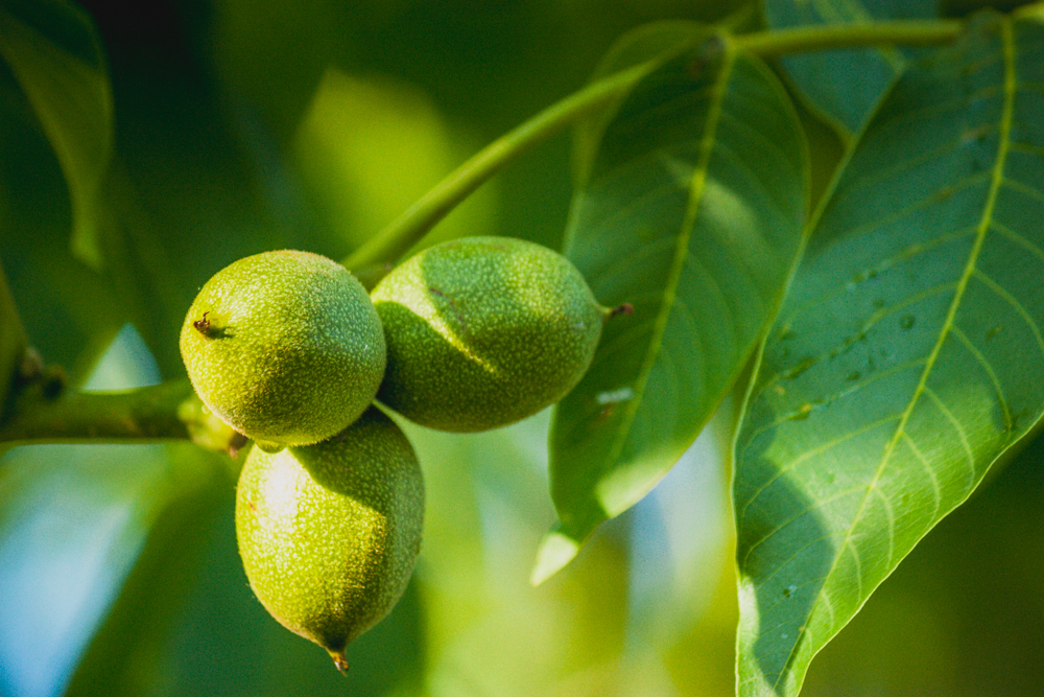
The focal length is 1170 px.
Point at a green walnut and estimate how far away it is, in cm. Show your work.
Pixel: (332, 529)
Edges: (301, 635), (372, 408)
Apparent size = sqrt((372 - 301)^2 + (635 - 408)^2) = 238 px
Actual size ≈ 4.1 cm
Depth = focal length * actual size / apparent size = 1170 * 4.1 / 238 = 20.2 cm
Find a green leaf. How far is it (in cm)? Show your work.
Pixel: (675, 271)
Edges: (546, 576), (742, 53)
Apparent size = sqrt((742 - 546)^2 + (576 - 53)^2) = 559 px
Actual size ≈ 11.6 cm
Depth = focal length * actual size / apparent size = 1170 * 11.6 / 559 = 24.3 cm
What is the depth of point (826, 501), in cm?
20.3
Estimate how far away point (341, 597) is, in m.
0.197
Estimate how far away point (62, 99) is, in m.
0.275
